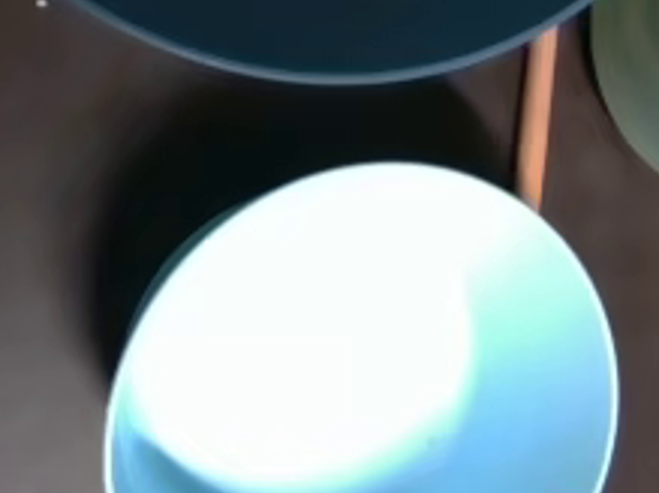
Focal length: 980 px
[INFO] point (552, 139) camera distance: 275 mm.
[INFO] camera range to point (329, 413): 263 mm.
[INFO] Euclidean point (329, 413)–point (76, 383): 68 mm.
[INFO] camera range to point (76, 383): 238 mm.
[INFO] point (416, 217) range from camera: 240 mm.
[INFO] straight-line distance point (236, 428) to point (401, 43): 107 mm.
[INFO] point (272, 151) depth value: 246 mm.
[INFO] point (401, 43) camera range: 209 mm.
